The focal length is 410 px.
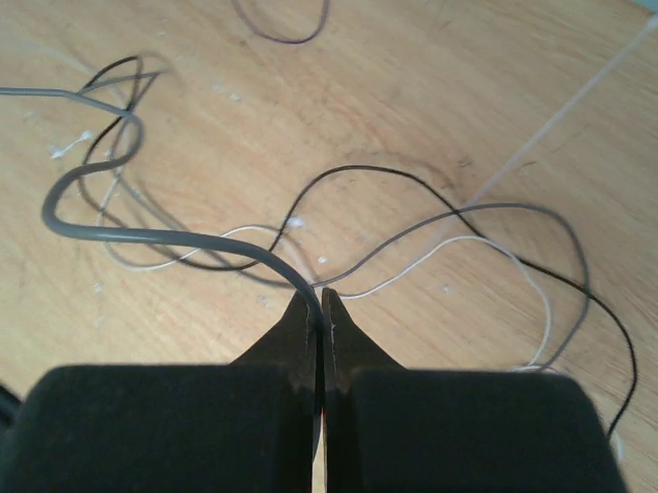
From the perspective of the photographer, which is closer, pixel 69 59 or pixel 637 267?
pixel 637 267

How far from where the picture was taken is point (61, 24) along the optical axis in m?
0.316

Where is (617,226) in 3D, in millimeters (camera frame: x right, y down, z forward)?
(199, -16, 278)

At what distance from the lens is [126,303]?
12.38 inches

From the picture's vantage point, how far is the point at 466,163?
11.32 inches

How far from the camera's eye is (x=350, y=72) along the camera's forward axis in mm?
295

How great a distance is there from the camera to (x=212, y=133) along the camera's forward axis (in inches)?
12.03

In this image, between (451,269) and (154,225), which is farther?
(154,225)

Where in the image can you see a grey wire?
(154,236)

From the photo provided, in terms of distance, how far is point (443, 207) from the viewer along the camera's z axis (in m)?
0.289

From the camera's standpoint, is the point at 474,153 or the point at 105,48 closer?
the point at 474,153

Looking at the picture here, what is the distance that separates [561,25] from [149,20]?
30.4 centimetres

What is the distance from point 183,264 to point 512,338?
0.249 meters

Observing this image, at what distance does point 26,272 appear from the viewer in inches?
12.70

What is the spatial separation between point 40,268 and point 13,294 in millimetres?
32

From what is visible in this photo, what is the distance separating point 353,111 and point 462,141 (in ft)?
0.267

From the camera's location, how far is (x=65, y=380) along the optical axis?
33mm

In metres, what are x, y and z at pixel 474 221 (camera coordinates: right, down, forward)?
(0.102, -0.020, 0.287)
